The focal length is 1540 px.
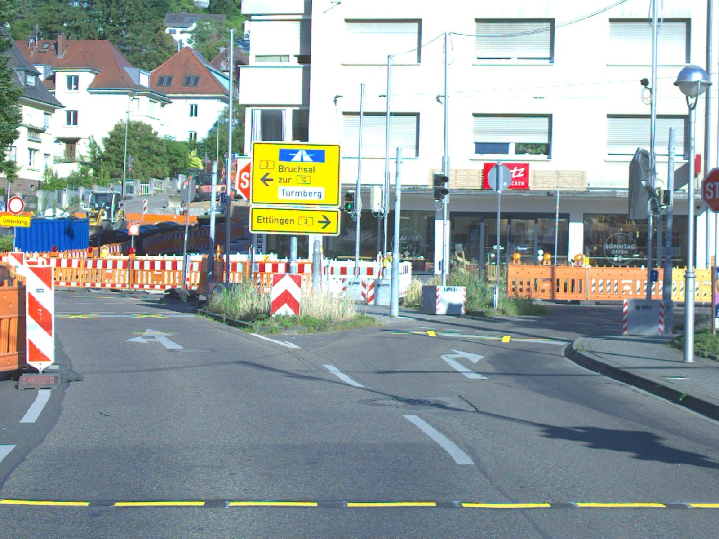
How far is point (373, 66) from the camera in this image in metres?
49.5

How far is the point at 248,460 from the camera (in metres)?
10.8

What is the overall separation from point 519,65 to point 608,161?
13.6 ft

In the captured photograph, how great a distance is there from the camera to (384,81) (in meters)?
49.4

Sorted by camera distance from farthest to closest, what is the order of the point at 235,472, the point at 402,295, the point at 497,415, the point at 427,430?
the point at 402,295 > the point at 497,415 > the point at 427,430 > the point at 235,472

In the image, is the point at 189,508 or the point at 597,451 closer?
the point at 189,508

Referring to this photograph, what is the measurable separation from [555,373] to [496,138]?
30.0 metres

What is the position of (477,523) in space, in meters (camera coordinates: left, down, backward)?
(-0.66, 1.41, -8.60)

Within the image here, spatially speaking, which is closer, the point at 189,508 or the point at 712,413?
the point at 189,508

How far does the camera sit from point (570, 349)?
2366cm

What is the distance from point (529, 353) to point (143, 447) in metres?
12.0

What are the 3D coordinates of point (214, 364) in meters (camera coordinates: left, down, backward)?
(1.86, 1.21, -19.72)

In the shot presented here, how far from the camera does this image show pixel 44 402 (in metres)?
14.7

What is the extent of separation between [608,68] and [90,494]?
4050 cm

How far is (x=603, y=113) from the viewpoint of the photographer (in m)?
48.2

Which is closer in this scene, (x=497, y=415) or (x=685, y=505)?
(x=685, y=505)

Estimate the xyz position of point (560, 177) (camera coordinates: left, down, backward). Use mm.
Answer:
(-6134, -2810, -47125)

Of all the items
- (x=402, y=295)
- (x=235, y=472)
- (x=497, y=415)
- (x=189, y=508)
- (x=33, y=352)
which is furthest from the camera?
(x=402, y=295)

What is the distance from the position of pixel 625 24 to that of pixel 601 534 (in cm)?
4156

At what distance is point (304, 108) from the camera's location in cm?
5074

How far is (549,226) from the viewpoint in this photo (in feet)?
159

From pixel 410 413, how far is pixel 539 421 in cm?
123

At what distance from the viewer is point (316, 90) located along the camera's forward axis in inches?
1987
